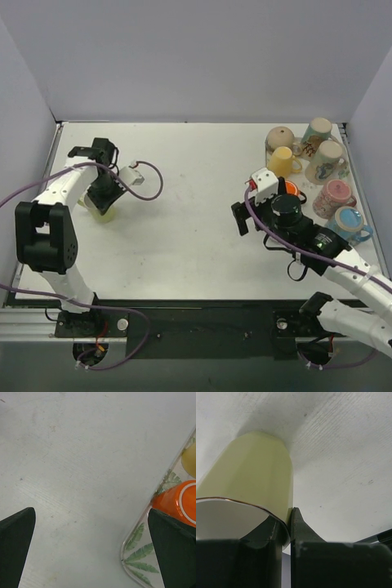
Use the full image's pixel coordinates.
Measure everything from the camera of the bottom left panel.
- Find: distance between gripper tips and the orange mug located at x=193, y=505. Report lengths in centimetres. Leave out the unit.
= 21.1
